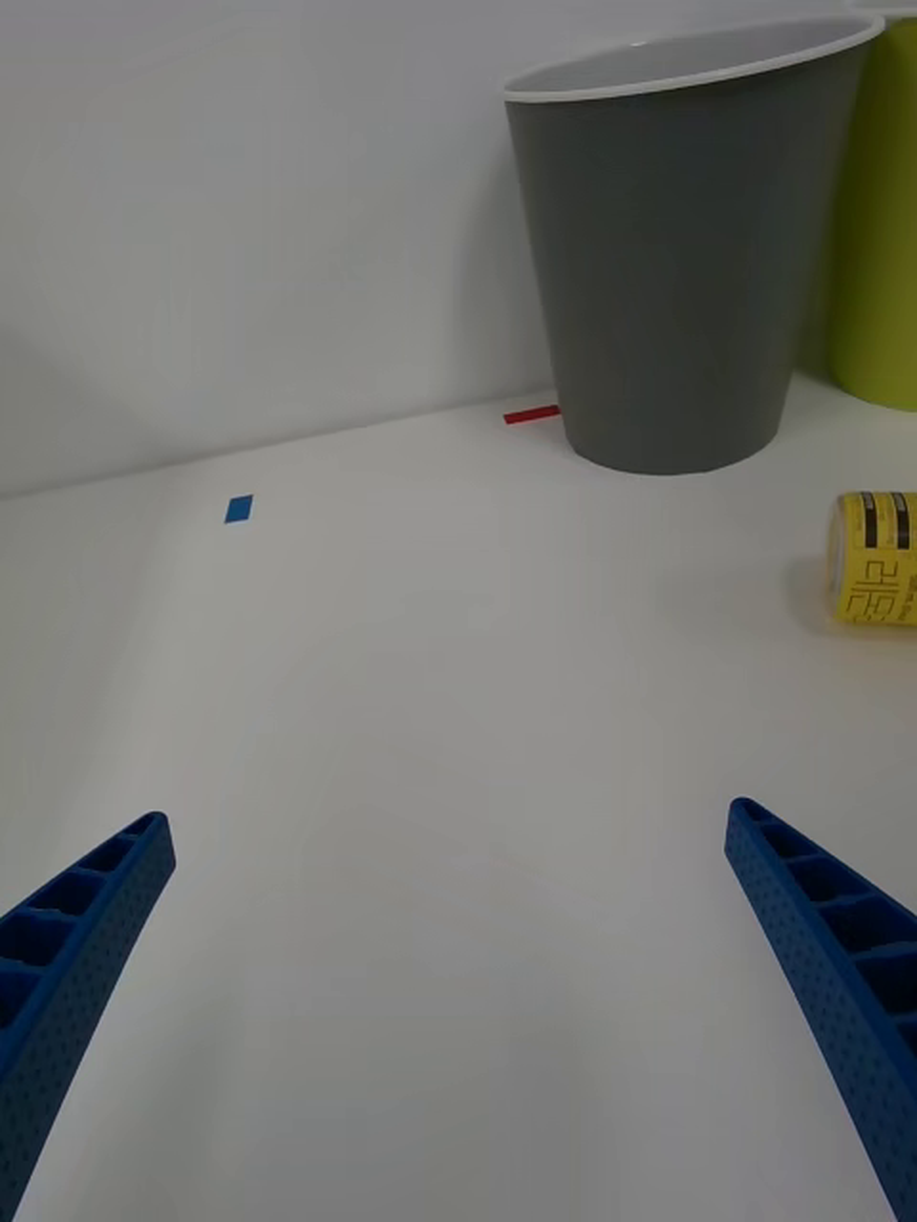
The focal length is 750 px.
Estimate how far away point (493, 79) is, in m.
0.502
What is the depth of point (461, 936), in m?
0.283
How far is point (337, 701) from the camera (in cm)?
40.1
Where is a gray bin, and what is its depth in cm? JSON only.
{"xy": [671, 270], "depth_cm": 41.6}
